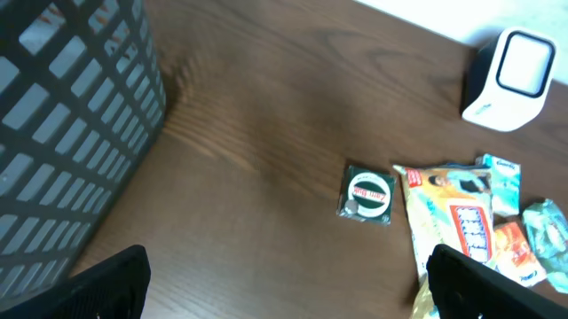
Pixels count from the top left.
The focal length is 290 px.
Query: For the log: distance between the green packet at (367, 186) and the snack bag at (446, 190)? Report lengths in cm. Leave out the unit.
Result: 9.3
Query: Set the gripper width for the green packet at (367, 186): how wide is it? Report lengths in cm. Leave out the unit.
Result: 6.5
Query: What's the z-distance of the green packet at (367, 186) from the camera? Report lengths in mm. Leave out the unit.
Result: 362
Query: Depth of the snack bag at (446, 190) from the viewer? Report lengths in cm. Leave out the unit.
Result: 34.6
